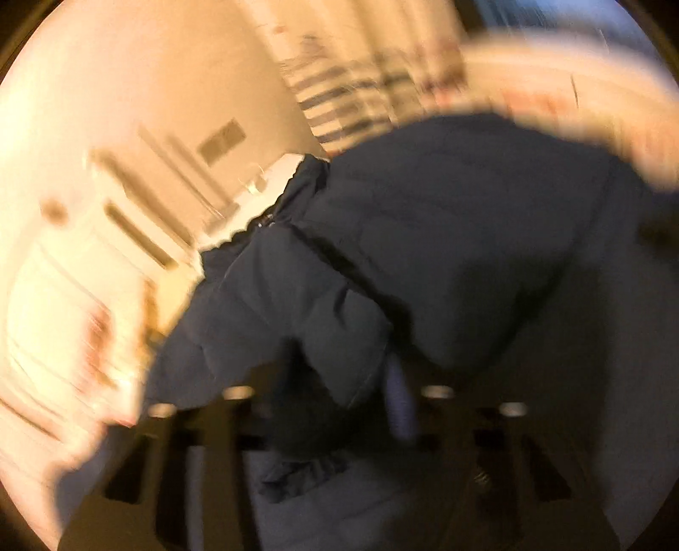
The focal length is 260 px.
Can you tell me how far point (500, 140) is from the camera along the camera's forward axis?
18.5cm

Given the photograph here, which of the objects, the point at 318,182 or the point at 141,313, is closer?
the point at 318,182

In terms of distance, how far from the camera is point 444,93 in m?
0.328

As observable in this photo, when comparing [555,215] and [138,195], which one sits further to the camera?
[138,195]

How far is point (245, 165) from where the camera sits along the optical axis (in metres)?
0.884

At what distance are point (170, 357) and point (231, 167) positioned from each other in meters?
0.830

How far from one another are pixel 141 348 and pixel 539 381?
0.847 meters

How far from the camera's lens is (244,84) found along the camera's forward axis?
71.3cm

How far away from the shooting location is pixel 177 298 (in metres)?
0.708

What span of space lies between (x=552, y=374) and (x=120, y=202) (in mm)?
1056

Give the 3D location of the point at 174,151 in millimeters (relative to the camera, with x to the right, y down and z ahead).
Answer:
(-582, -456, 713)

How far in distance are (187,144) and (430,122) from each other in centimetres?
86.0

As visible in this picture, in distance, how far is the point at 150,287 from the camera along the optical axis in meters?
0.814

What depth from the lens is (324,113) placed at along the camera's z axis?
0.645 metres

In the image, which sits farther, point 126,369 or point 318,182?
point 126,369

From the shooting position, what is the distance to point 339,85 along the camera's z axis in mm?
582

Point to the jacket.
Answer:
(339,338)

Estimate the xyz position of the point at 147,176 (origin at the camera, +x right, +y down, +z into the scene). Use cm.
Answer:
(-68.1, -37.0, 69.7)
